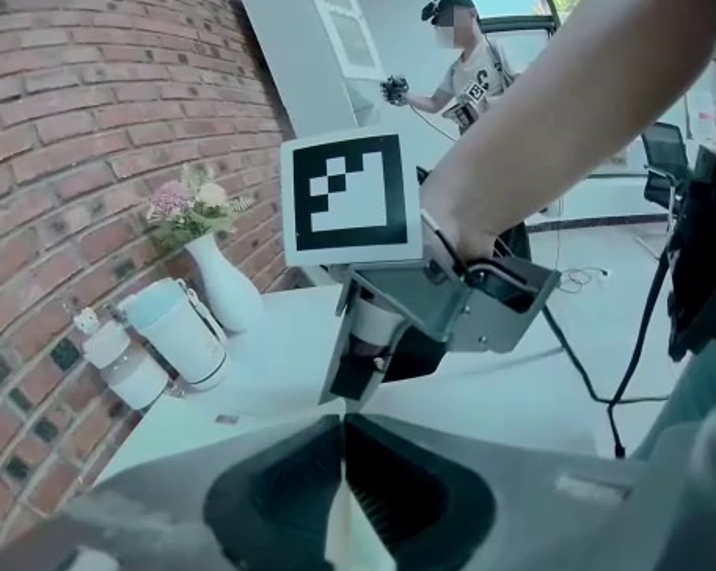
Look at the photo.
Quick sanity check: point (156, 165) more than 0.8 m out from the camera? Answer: no
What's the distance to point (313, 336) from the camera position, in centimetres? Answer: 36.7
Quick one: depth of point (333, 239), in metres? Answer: 0.116
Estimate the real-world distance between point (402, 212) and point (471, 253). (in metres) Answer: 0.058
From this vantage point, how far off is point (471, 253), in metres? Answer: 0.141
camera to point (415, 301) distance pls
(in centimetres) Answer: 11.8
